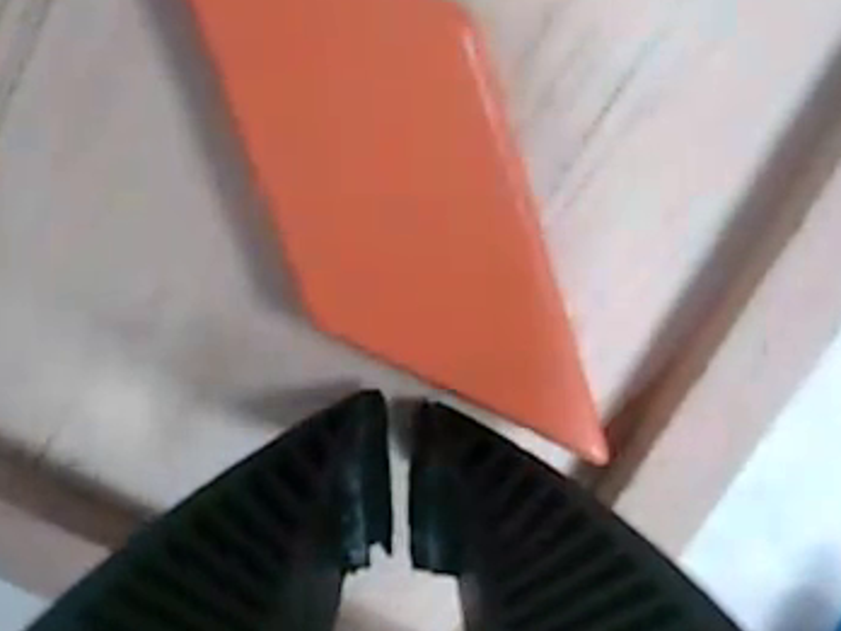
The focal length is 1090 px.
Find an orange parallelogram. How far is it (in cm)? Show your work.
Position in the image: (361, 93)
Endpoints: (262, 192), (499, 100)
Size in the image = √((499 - 262)² + (192 - 100)²) = 254 px
True size ≈ 2.8 cm
Depth = focal length · true size / size in the image = 1090 · 2.8 / 254 = 12.0 cm
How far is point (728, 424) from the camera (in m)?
0.131
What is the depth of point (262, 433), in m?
0.135
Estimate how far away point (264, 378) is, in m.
0.132
